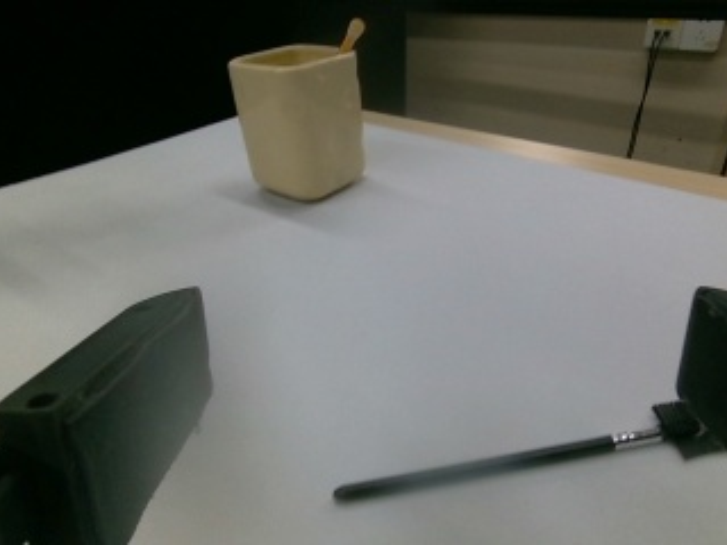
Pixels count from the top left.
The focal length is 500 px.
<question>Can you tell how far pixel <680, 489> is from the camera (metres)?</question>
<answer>roughly 0.18 metres</answer>
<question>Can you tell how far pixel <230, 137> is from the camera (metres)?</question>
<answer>roughly 0.60 metres</answer>
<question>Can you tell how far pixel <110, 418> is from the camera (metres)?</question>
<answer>roughly 0.06 metres</answer>
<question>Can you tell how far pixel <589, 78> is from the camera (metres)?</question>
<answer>roughly 1.37 metres</answer>
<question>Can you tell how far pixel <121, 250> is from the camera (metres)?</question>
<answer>roughly 0.38 metres</answer>
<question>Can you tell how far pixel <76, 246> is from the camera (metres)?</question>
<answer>roughly 0.40 metres</answer>
